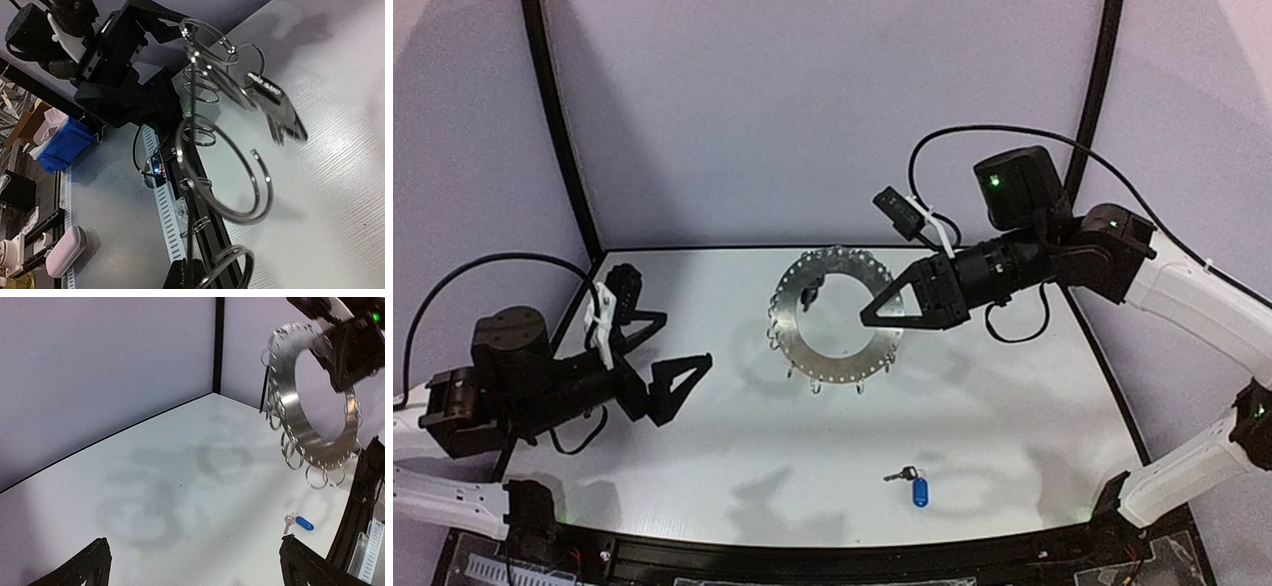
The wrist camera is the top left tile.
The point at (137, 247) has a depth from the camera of 54.5 centimeters.
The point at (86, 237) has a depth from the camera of 66.4 centimeters.
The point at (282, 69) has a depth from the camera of 51.4 centimeters.
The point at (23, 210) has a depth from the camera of 272.0 centimeters.
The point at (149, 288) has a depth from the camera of 48.3 centimeters.
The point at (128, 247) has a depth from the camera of 56.3 centimeters.
